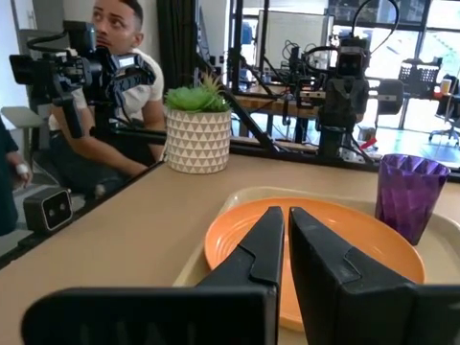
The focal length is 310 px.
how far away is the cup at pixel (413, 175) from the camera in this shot 410 mm
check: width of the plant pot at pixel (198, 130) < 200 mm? Yep
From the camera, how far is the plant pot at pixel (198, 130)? 622 mm
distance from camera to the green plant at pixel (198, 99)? 629 mm
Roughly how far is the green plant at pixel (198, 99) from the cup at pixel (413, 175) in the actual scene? 424 mm
